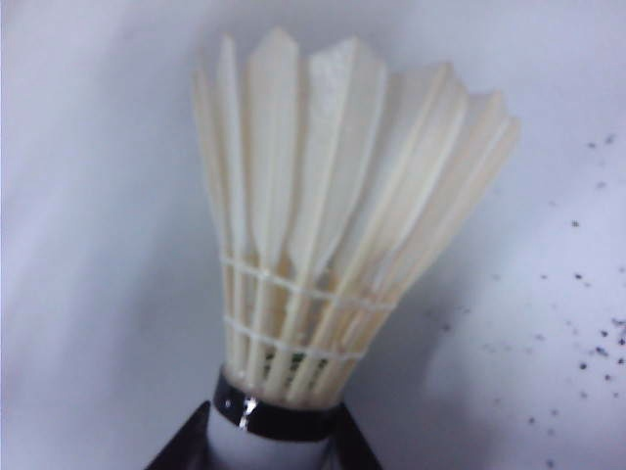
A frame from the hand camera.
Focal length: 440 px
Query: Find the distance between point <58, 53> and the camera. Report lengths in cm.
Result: About 14.4 cm from the camera.
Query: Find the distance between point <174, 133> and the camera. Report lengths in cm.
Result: About 13.2 cm from the camera.
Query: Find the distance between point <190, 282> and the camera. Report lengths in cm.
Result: About 12.2 cm from the camera.
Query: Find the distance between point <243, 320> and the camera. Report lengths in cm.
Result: About 7.9 cm from the camera.
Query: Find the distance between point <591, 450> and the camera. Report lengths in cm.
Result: About 10.0 cm from the camera.
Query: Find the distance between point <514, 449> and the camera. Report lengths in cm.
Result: About 10.3 cm from the camera.
